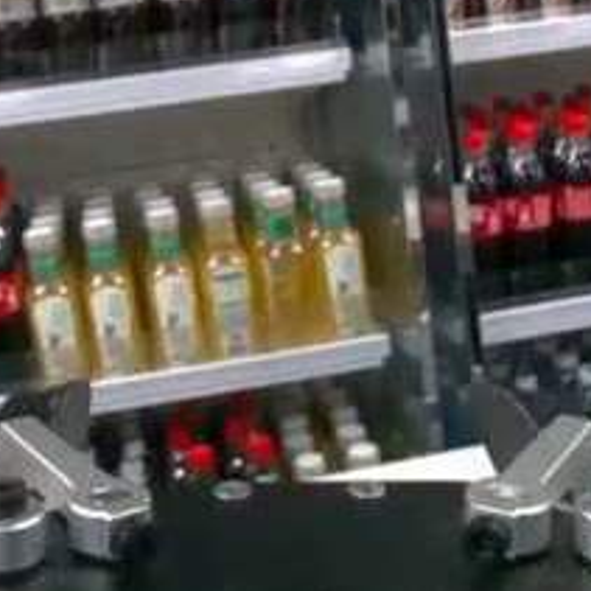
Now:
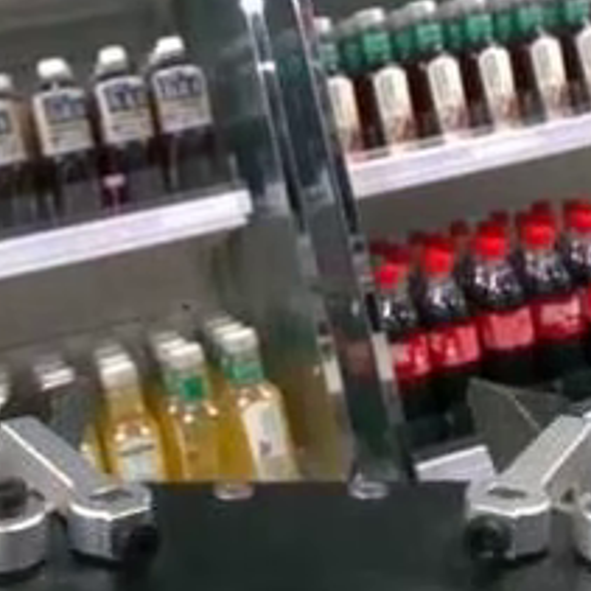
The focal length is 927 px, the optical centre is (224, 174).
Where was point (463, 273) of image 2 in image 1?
[544, 144]
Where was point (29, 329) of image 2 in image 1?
[128, 156]
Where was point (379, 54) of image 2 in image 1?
out of view
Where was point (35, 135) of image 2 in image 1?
out of view
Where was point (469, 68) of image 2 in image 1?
out of view
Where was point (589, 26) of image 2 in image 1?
out of view
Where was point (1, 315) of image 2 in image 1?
[103, 141]
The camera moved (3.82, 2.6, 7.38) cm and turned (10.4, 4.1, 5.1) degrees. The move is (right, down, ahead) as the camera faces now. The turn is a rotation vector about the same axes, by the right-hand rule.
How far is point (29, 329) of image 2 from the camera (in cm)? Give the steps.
In image 1: (128, 156)
Lens distortion: small
Corrected for the turn = (128, 156) rotated by (-10.4, -4.1, -5.1) degrees = (65, 338)
Parallax in x = 65 - 29 = 36 px
Pixels from centre = 65 - 224 = -159 px
Depth = (focal length * move right - pixels from centre * move ahead) / parallax = (927 * 3.82 - (-159) * 7.38) / 36 = (3541.14 - (-1173.42)) / 36 = 4714.56 / 36 = 131.0 cm
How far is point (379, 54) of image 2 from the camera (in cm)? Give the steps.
In image 1: out of view, so can't triangulate
Depth by eye ≈ 117.4 cm
